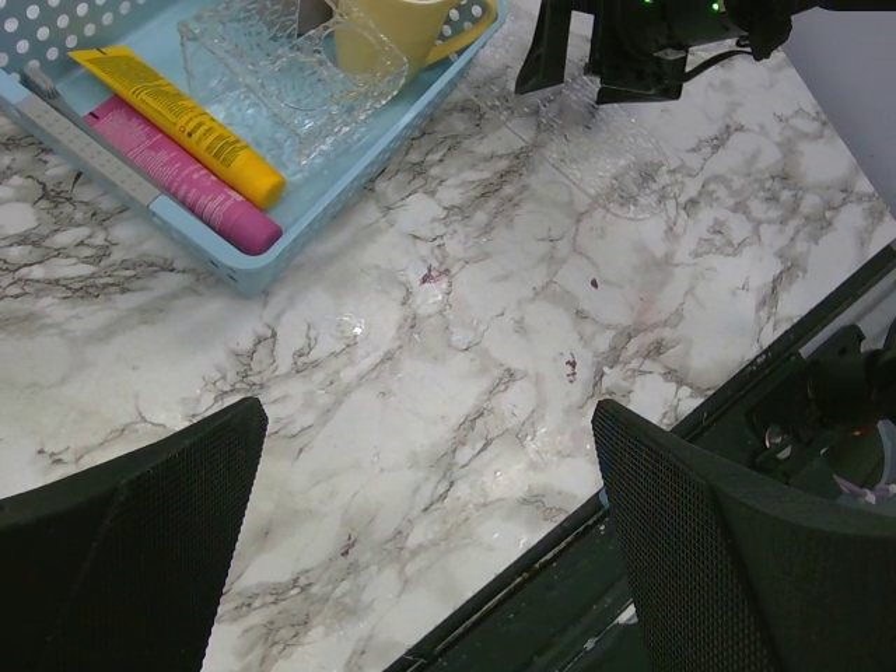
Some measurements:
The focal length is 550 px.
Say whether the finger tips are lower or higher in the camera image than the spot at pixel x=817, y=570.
higher
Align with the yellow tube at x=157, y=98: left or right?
left
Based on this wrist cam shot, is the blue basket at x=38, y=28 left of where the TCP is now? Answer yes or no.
yes
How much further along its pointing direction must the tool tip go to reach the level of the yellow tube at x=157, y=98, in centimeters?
27.0 cm
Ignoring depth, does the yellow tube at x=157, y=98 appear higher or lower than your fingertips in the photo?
higher
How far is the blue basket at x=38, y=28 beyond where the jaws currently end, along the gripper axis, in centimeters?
27.4 cm
